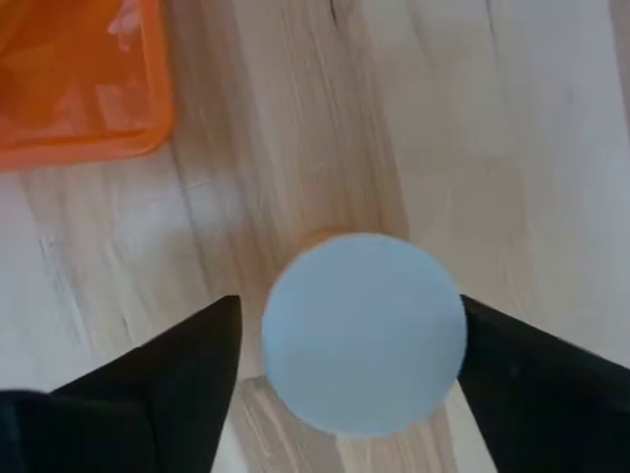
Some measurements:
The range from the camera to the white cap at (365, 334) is 9 cm.
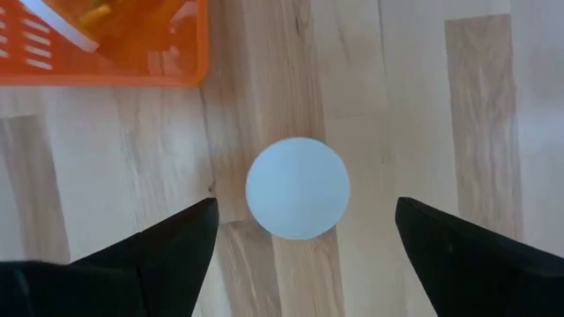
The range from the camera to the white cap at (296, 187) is 12 cm.
